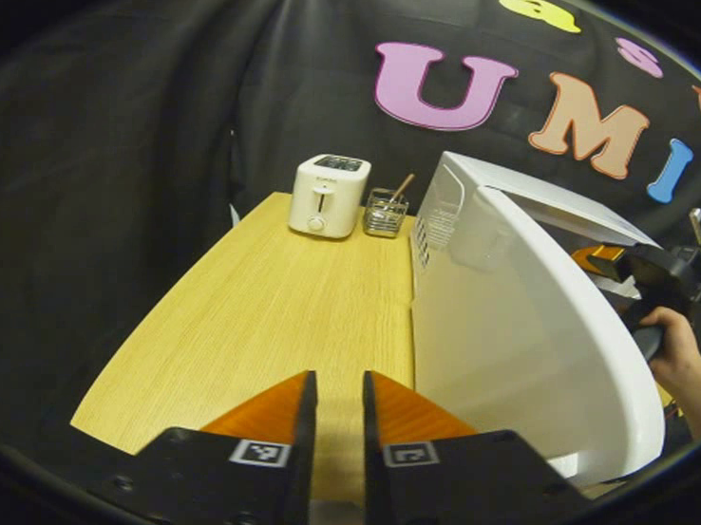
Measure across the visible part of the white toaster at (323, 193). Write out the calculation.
Actual span ~ 12.9 cm
Opposite edges: (293, 187), (361, 202)
Span in pixels = sqrt((361 - 293)**2 + (202 - 187)**2) = 70 px
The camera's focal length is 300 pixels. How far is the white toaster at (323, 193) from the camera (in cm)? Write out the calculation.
Distance = focal length * actual span / span in pixels = 300 * 12.9 / 70 = 55.3 cm
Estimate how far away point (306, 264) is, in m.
0.495
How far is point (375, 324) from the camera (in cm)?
40.5
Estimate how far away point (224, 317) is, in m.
0.358
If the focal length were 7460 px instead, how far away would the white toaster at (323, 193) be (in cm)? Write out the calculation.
Distance = focal length * actual span / span in pixels = 7460 * 12.9 / 70 = 1374.8 cm
